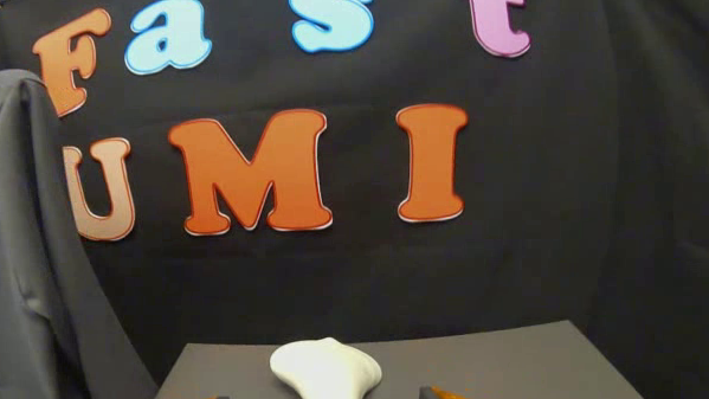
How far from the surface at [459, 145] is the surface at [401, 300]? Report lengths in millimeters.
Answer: 520 mm
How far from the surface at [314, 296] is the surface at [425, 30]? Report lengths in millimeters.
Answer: 882 mm
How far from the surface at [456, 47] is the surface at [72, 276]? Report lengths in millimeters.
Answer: 992 mm
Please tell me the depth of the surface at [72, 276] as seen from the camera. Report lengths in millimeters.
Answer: 274 mm
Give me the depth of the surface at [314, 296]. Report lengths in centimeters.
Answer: 102.2 cm
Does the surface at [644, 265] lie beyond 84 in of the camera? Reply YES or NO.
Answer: NO
